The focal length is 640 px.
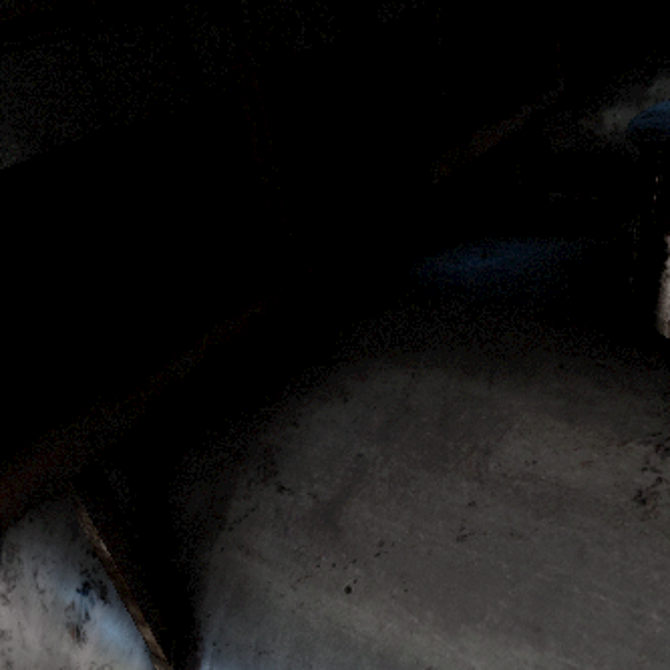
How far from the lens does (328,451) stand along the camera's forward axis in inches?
72.8

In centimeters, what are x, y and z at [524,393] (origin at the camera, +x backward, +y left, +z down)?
(-174, -50, 17)

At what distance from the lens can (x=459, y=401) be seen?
179 centimetres

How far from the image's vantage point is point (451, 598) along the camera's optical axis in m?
1.47

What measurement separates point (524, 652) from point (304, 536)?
64 cm

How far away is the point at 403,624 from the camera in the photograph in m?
1.50

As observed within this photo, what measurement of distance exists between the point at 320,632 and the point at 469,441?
64 centimetres

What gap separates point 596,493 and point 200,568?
1.13m

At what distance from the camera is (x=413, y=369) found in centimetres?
194

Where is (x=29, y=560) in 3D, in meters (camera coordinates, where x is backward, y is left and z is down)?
(-2.28, 1.16, 0.85)

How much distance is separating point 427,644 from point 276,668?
442 millimetres

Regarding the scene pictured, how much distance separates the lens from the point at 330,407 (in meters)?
1.94

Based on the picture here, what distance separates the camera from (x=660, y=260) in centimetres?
169

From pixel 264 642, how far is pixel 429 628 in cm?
48

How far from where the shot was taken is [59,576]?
2.17m

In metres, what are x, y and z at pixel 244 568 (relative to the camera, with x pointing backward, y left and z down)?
(-1.78, 0.27, 0.68)

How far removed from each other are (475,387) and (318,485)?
52 centimetres

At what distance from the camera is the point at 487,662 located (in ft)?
4.52
